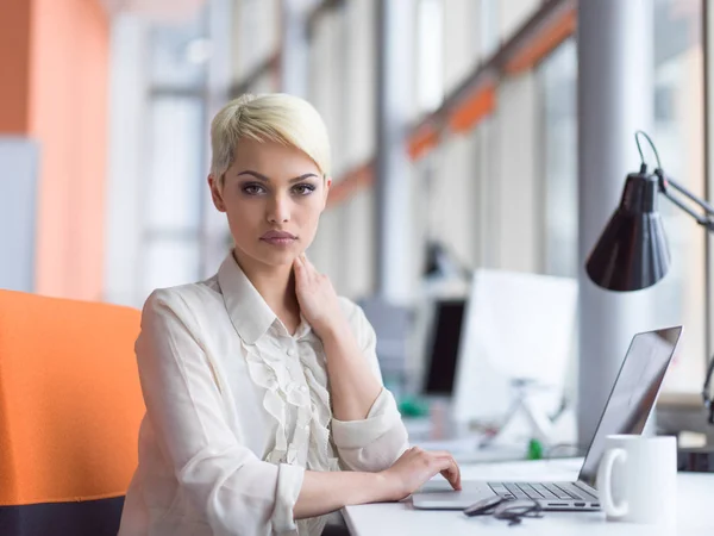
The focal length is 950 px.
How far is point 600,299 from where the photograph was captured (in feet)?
7.45

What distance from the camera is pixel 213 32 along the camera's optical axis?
11.7 meters

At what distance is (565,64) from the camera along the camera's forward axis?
4.14 meters

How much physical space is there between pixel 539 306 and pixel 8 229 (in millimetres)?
3736

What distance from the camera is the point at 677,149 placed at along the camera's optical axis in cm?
305

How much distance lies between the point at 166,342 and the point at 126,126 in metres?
9.28

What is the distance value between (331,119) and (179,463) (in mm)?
7967

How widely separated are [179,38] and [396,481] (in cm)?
1101

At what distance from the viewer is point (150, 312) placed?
1476 mm

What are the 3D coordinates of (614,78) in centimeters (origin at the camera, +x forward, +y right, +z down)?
(228, 61, -45)

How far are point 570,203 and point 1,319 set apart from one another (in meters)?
2.97

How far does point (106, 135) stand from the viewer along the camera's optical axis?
9.37 meters

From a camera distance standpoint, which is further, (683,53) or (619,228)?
(683,53)

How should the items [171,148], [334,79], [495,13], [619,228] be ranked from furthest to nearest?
[171,148], [334,79], [495,13], [619,228]

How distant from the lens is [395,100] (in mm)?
6312

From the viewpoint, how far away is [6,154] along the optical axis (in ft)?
17.7

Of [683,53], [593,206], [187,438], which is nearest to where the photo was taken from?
[187,438]

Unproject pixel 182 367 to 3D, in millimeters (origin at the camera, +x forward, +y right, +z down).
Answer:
(1420, -260, 148)

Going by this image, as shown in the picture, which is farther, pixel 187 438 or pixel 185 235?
pixel 185 235

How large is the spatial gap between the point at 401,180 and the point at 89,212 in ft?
10.6

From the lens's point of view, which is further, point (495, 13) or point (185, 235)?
point (185, 235)

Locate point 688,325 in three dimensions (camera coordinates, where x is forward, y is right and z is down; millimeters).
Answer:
(2920, 1015, 177)

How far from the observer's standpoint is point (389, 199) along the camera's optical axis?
630 centimetres
